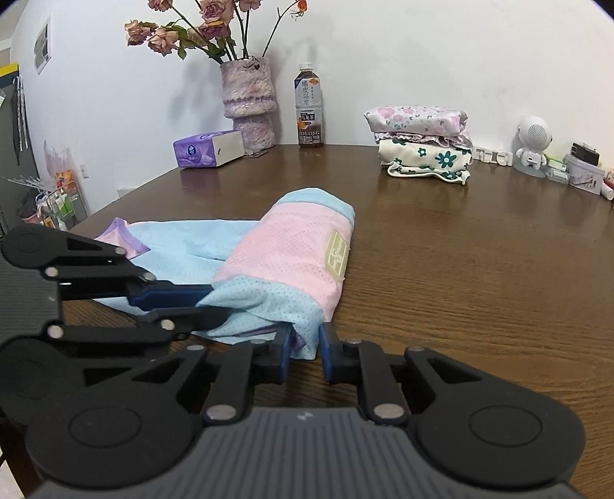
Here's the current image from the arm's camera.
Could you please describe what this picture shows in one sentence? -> A black robotic gripper is at a brown table where a pink and light blue piece of fabric lies, with various household items towards the back by a white wall.
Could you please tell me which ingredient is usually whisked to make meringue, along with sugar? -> Egg whites
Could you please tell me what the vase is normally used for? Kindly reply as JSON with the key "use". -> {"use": "holding and displaying flowers"}
What is the distance between the tea bottle at (309, 108) and the point at (123, 238), measured point to point? Answer in meters. Return JSON. -> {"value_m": 0.494}
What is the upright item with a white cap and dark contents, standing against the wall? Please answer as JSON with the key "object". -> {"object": "drink bottle"}
I want the one farther from the camera, the spot at (211, 75) or the point at (123, 238). Return JSON. -> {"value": "spot at (211, 75)"}
